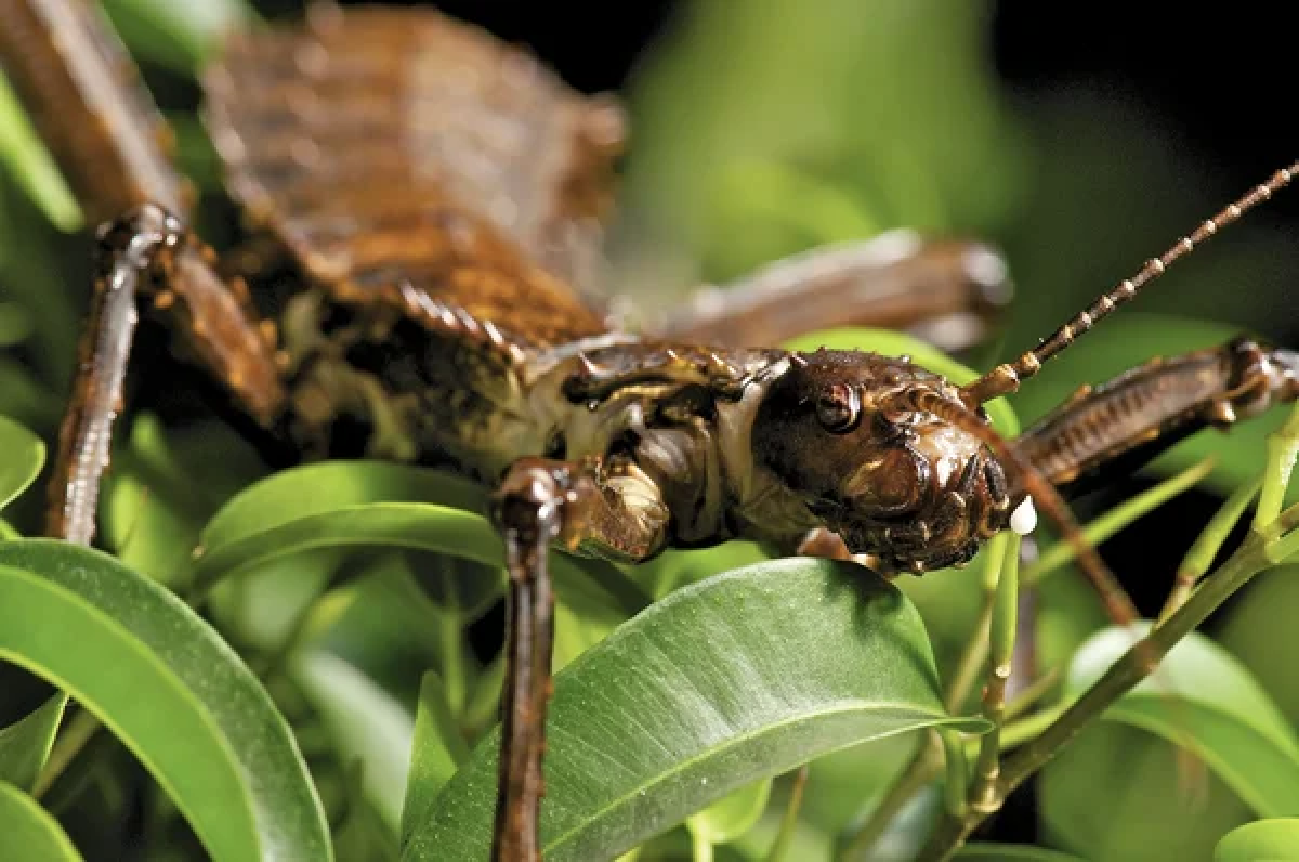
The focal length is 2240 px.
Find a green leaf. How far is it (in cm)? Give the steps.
Location: (390, 527)
Edge pixels: (226, 505), (646, 596)
Size in pixels = sqrt((646 - 226)^2 + (596 - 505)^2) = 430 px
True size ≈ 2.6 cm
Depth = focal length * true size / size in pixels = 2240 * 2.6 / 430 = 13.5 cm
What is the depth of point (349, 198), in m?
0.188
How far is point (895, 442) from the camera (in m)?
0.130
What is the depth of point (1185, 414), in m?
0.151
